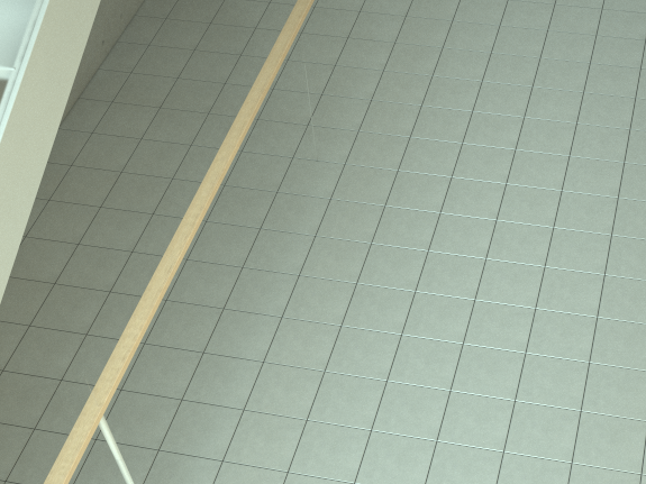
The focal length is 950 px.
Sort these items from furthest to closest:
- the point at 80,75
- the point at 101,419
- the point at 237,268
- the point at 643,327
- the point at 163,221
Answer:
the point at 80,75 > the point at 163,221 > the point at 237,268 > the point at 643,327 > the point at 101,419

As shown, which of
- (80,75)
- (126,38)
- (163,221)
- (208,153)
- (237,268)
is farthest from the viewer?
(126,38)

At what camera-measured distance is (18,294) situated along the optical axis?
5.51 m

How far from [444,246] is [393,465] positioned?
5.03 feet

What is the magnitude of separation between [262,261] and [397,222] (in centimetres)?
79

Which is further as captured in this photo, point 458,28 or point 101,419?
point 458,28

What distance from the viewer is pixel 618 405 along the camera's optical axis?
4.54 metres

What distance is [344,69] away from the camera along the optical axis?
6.88m

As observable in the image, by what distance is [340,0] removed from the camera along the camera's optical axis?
7515mm

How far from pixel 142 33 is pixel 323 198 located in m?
2.19

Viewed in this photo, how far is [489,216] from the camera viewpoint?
5.68m

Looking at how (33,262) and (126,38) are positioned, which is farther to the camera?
(126,38)

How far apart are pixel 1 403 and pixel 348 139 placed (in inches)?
104

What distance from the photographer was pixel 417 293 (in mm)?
5247

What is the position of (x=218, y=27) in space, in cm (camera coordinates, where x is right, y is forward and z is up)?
(-68, 737, 136)

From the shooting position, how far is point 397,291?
5277mm

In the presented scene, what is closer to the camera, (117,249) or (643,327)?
(643,327)

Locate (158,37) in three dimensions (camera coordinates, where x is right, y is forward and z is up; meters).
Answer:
(-1.08, 7.33, 1.28)

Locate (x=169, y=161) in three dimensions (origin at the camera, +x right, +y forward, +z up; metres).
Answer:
(-0.91, 6.29, 0.44)

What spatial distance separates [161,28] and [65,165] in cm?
150

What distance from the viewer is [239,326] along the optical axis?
5.18 meters

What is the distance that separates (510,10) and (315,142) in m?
1.88

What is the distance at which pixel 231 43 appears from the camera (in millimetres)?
7211
